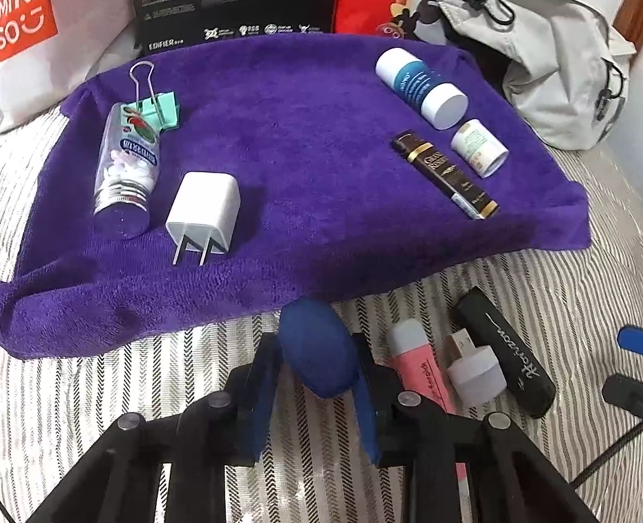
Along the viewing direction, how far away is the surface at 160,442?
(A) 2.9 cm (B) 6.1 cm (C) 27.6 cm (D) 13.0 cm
B
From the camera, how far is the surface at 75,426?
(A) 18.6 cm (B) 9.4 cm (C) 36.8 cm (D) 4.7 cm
B
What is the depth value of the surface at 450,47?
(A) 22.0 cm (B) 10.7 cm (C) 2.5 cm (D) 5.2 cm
A
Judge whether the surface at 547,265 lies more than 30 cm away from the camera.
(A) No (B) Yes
A
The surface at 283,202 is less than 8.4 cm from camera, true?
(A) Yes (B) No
B
